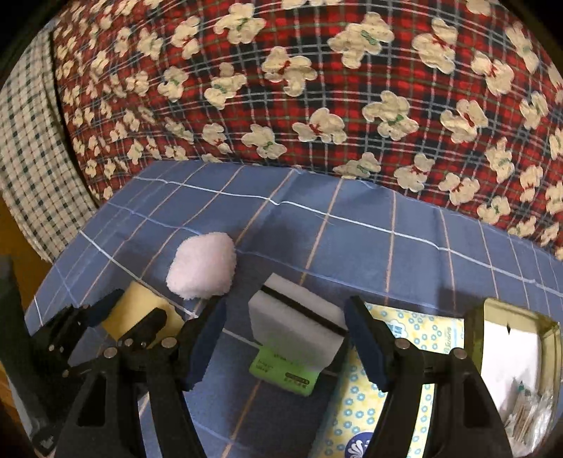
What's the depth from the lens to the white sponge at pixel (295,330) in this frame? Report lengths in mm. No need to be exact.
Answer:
112 millimetres
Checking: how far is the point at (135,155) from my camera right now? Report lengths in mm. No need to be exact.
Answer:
476 millimetres
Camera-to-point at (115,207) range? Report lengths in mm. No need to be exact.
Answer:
331 millimetres
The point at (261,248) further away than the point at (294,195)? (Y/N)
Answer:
N
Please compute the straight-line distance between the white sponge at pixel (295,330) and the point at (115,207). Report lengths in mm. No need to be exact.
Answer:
424 millimetres
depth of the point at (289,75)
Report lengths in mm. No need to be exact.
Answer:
219 millimetres
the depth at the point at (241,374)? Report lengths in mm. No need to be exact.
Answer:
157 millimetres
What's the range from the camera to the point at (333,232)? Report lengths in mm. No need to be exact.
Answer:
259 millimetres
